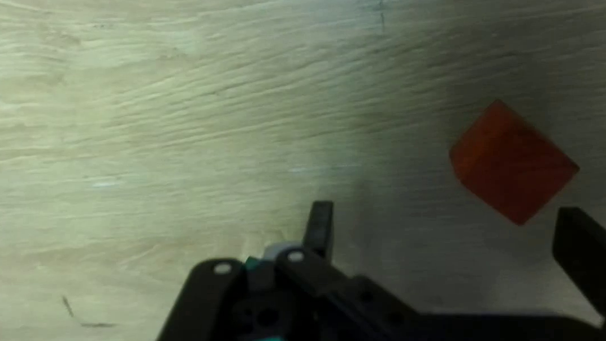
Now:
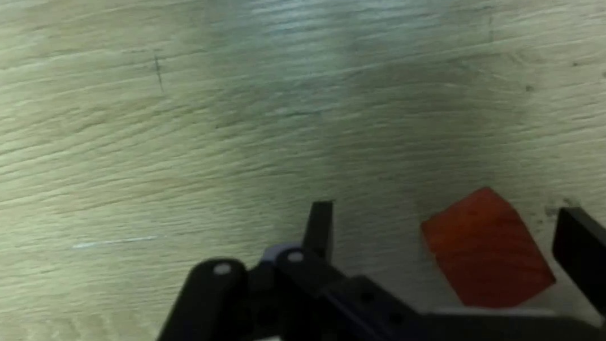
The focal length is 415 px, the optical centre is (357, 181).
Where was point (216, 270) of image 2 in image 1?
on the gripper
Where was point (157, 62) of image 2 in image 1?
[381, 2]
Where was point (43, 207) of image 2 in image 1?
[265, 135]
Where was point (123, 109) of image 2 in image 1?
[344, 48]
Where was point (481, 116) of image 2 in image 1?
out of view
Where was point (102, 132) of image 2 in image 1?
[322, 69]
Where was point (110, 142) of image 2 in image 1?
[329, 78]
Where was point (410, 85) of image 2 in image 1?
out of view
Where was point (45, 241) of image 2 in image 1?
[264, 165]
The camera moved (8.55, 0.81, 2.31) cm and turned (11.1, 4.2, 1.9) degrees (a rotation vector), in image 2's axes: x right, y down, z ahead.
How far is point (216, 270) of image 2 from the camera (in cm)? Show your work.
Match in image 1: it moves with the camera, so can't triangulate
Depth by eye: about 10.6 cm
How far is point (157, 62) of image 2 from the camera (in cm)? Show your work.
Match in image 1: (381, 2)
Lens distortion: small
Without the rotation = (381, 2) rotated by (-11.1, -4.2, -1.9) degrees = (346, 91)
Disparity in x = 346 - 157 = 189 px
Pixels from centre = 346 - 357 = -11 px
Depth = (focal length * move right - pixels from centre * move ahead) / disparity = (415 * 8.55 - (-11) * 2.31) / 189 = (3548.25 - (-25.41)) / 189 = 3573.66 / 189 = 18.9 cm
